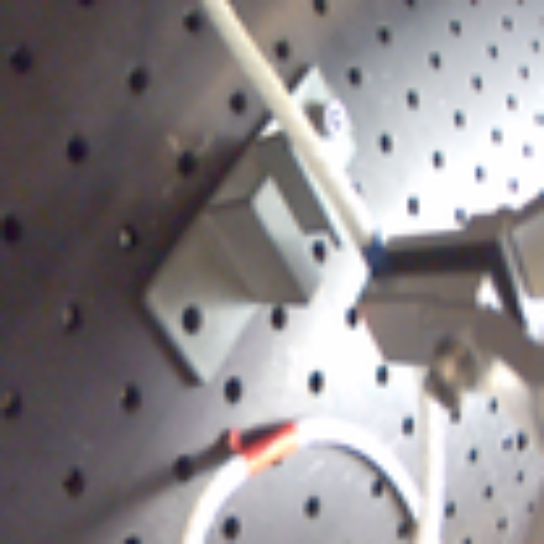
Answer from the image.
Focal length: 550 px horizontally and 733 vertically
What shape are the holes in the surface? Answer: Round
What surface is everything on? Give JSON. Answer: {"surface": "dark metal board with a grid of holes"}
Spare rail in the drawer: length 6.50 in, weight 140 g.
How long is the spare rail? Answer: The spare rail is 6.50 in long.
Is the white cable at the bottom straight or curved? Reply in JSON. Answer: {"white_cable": "curved"}
Tell me if the grey fixture near column 248, row 269 is nearer to the camera than 0.4 m. Answer yes or no. Answer: Yes.
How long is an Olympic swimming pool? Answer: An Olympic swimming pool is 50 metres long.
